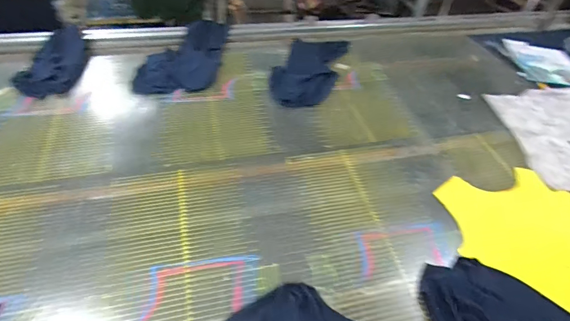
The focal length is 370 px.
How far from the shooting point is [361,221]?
30.67 inches

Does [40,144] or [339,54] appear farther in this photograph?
[339,54]

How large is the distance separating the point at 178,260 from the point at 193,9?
6.447ft

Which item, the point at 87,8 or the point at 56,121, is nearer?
the point at 56,121

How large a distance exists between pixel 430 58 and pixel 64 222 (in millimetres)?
1270

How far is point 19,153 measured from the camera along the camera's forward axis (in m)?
0.843

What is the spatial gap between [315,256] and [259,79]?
0.625 metres

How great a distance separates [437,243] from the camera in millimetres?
747

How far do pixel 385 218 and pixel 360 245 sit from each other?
0.093 meters

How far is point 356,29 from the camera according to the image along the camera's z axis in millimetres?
1350

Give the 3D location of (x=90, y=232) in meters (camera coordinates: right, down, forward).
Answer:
(-0.382, 0.142, 0.726)

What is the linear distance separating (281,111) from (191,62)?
0.371 meters

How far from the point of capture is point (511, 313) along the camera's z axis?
64.5cm

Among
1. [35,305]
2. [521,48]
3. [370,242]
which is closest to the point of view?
[35,305]

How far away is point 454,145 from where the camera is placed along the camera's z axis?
3.215 feet

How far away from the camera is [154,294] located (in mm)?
643

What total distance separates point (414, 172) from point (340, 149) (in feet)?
0.625

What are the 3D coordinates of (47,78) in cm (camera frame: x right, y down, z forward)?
(-69.3, -23.9, 108.0)

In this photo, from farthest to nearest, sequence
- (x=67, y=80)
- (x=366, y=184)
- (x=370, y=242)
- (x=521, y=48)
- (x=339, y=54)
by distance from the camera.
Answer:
1. (x=521, y=48)
2. (x=339, y=54)
3. (x=67, y=80)
4. (x=366, y=184)
5. (x=370, y=242)

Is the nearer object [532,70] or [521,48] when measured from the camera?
[532,70]

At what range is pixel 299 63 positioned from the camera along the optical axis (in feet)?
4.079

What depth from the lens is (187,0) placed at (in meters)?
2.242

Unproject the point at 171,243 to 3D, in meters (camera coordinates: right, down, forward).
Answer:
(-0.221, 0.162, 0.721)
